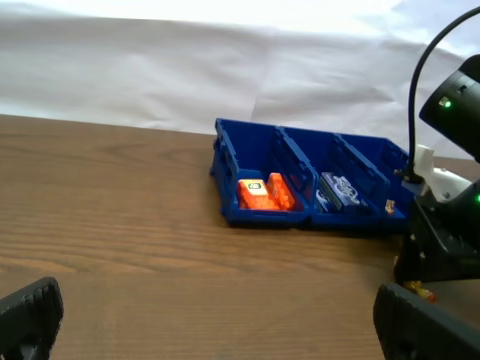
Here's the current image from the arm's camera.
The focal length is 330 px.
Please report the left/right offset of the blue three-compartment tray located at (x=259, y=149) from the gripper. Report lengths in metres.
0.049 metres right
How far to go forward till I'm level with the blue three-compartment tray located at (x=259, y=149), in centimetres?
approximately 41.5 centimetres
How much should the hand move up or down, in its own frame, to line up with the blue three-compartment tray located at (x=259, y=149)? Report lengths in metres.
0.112 metres down
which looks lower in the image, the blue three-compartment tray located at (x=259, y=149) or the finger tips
the finger tips
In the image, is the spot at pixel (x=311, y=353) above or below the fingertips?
below
